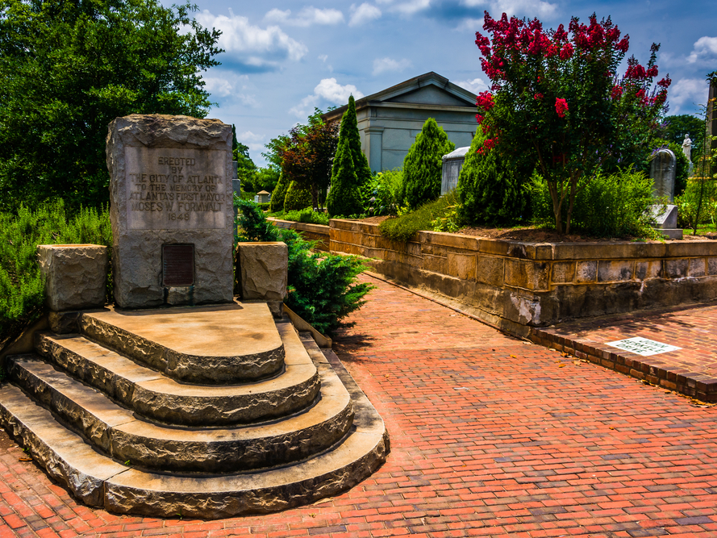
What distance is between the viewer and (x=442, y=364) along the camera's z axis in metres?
6.41

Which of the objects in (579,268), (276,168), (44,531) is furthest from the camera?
(276,168)

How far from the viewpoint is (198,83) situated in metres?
12.4

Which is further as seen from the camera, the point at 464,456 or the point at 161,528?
the point at 464,456

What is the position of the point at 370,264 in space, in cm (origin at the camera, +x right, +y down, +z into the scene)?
(29, -12, 1305)

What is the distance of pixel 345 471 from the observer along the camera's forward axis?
370 centimetres

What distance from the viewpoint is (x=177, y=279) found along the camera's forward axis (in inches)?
239

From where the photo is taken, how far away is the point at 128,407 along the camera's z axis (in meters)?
4.13

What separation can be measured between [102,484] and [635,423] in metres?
4.31

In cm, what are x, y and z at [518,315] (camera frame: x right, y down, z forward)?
(227, 66, 767)

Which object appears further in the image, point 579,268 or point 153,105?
point 153,105

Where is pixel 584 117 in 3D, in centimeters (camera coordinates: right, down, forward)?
(303, -203, 728)

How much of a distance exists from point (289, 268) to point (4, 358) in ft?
10.6

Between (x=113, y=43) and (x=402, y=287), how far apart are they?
744 cm

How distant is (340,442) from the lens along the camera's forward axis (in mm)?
4070

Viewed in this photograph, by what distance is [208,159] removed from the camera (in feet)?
19.7

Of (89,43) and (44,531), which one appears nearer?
(44,531)

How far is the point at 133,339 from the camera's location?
4.71m

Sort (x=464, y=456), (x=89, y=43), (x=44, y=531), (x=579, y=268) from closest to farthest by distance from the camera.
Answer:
(x=44, y=531), (x=464, y=456), (x=579, y=268), (x=89, y=43)

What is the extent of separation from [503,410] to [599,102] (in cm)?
458

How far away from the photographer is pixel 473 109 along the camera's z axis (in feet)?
83.0

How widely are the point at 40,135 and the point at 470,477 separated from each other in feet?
32.6

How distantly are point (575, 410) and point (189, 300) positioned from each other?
418 centimetres
